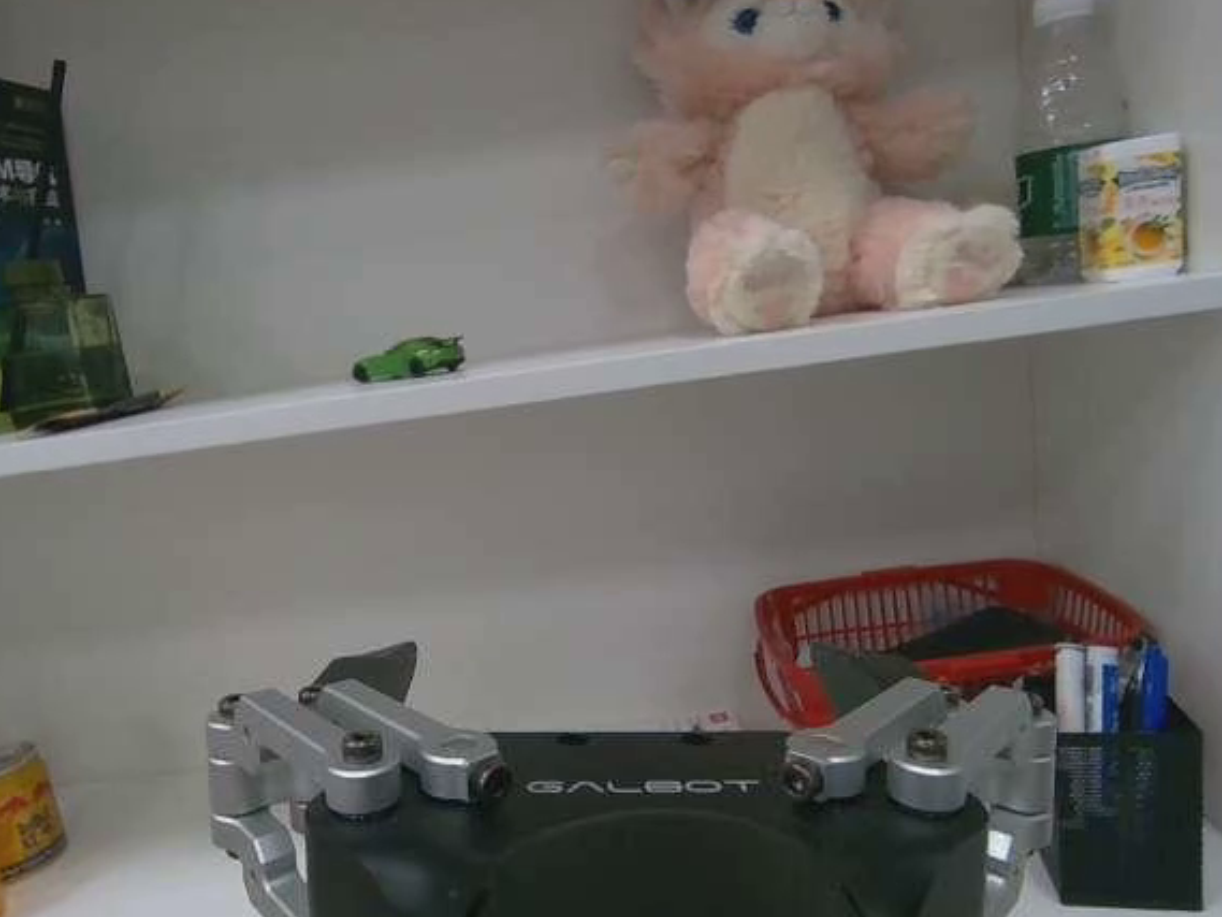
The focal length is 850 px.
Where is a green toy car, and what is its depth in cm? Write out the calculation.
Location: (413, 357)
Opposite edges: (356, 365), (462, 351)
Span in pixels = √((462 - 356)² + (365 - 351)²) = 107 px
Actual span ≈ 7.5 cm
Depth = focal length × actual span / span in pixels = 850 × 7.5 / 107 = 59.6 cm
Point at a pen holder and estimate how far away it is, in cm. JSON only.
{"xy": [1130, 787], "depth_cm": 46.6}
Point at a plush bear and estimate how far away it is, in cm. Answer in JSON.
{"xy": [767, 50], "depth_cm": 55.4}
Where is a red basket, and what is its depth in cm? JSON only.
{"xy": [873, 613], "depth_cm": 72.7}
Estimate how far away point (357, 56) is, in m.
0.665
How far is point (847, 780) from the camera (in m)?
0.130
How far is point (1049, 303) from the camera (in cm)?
45.2
